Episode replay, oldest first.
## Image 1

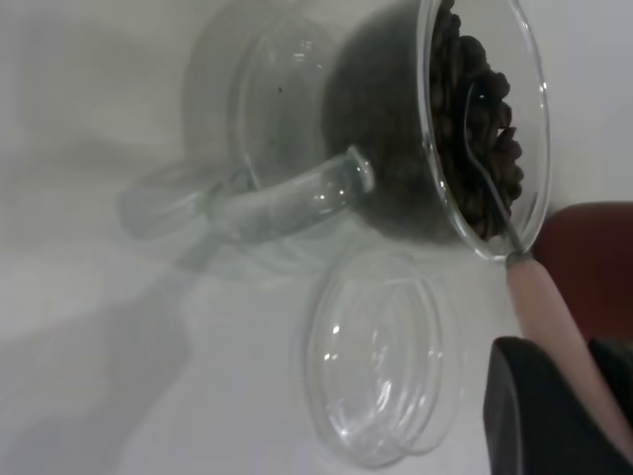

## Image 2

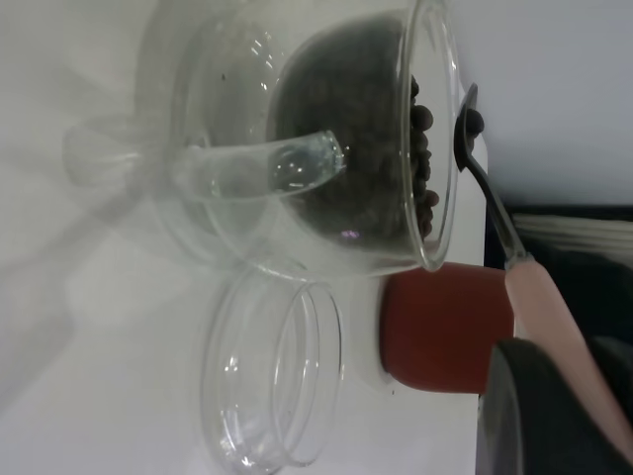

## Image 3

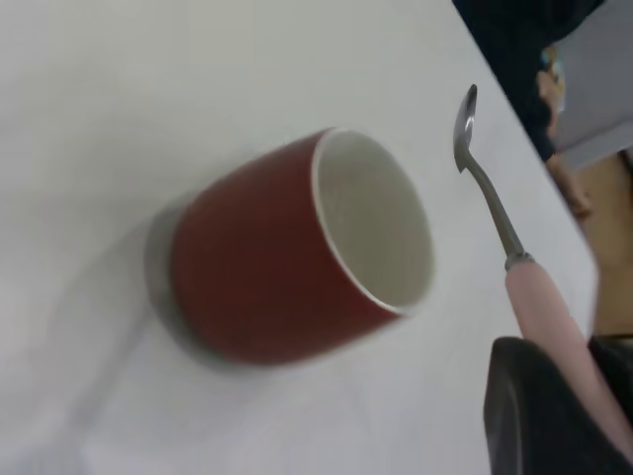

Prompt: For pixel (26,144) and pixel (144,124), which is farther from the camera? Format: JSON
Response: {"result": "pixel (144,124)"}

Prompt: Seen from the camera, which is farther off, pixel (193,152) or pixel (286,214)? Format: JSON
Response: {"result": "pixel (193,152)"}

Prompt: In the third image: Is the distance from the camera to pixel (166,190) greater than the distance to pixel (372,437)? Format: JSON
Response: {"result": false}

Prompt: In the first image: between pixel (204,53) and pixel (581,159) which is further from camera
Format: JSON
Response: {"result": "pixel (581,159)"}

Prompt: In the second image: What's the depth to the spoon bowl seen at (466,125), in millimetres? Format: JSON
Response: {"result_mm": 211}

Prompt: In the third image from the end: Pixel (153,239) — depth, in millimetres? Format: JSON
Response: {"result_mm": 187}

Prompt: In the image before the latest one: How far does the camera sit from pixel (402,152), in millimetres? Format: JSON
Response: {"result_mm": 169}

